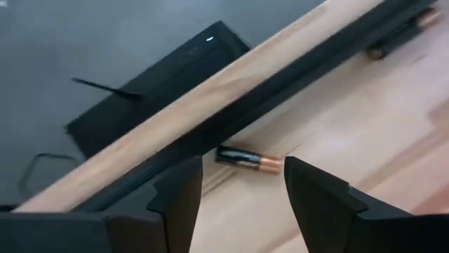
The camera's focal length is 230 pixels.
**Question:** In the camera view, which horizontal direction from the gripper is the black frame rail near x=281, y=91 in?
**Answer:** right

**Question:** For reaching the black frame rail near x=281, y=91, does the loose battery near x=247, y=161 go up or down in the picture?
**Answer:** up

